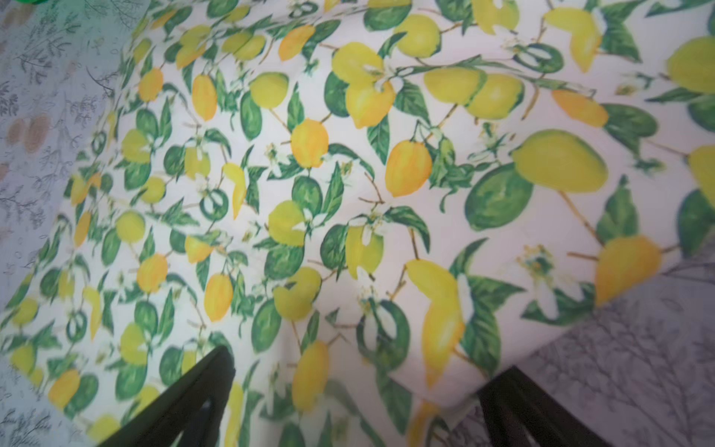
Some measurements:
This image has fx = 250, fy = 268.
Between pixel x=451, y=55 and pixel x=220, y=306, the lens is nearest to pixel x=451, y=55.
Pixel x=263, y=164 sits fourteen centimetres from the camera.
Pixel x=477, y=177 sits nine centimetres from the camera.
